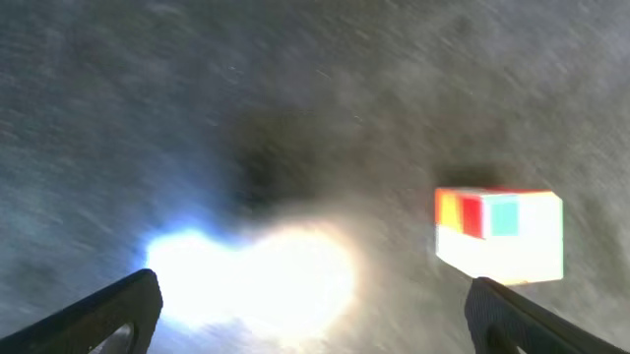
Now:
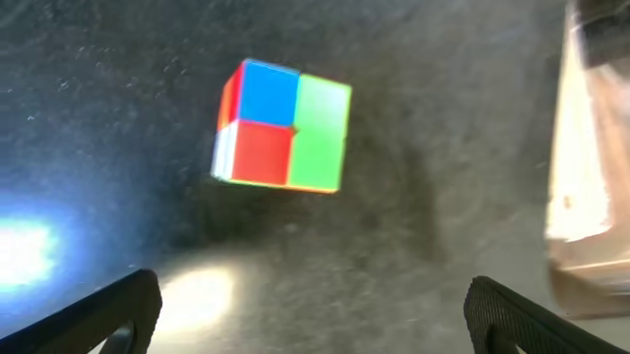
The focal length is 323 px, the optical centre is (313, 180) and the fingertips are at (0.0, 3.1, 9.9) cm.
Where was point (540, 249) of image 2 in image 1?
out of view
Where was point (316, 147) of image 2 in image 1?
[540, 248]
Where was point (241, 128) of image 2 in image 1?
[486, 244]
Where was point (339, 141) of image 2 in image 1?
[558, 240]
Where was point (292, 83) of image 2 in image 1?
[516, 205]
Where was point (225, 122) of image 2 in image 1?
[454, 227]
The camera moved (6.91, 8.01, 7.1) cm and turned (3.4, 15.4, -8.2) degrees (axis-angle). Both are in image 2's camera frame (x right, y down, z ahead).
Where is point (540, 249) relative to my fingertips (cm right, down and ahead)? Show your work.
In image 1: out of view, so can't triangulate
Depth ≈ 27.9 cm
Right of the camera ≈ 19.8 cm
Down from the camera ≈ 6.0 cm
Offset = (right, down, depth) - fingertips = (19.8, 6.0, 27.9) - (0.0, 3.1, 9.9) = (19.8, 2.9, 18.0) cm
Between the fingers? no
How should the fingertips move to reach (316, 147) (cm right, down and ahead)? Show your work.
In image 1: (540, 248)
Lens distortion: small
With the camera's turn undone = (540, 248) rotated by (-3.4, -15.4, 8.2) degrees = (420, 281)
Shift in y = 281 - 147 = 134 px
Pixels from centre = 281 - 180 = 101 px
Depth = (focal length × move down - pixels from centre × move ahead) / shift = (323 × 8.01 - 101 × 7.1) / 134 = (2587.23 - 717.1) / 134 = 1870.13 / 134 = 14.0 cm
Right of the camera = (x - centre x) × depth / focal length = (316 - 313) × 14.0 / 323 = 0.1 cm
Down from the camera = (y - centre y) × depth / focal length = (147 - 180) × 14.0 / 323 = -1.4 cm
Offset = (right, down, depth) - fingertips = (0.1, -1.4, 14.0) - (0.0, 3.1, 9.9) = (0.1, -4.5, 4.1) cm
Between the fingers? no
